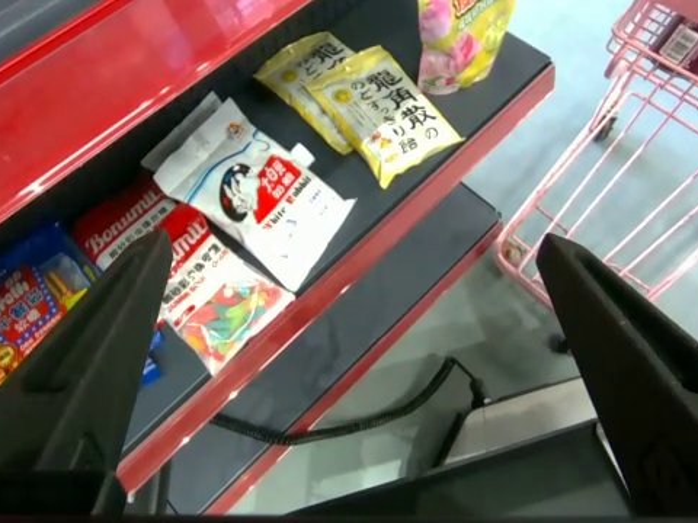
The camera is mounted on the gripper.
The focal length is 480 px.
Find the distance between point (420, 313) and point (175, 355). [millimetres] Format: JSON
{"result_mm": 575}

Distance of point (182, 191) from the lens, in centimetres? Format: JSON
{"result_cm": 55.3}

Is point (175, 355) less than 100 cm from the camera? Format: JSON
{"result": true}

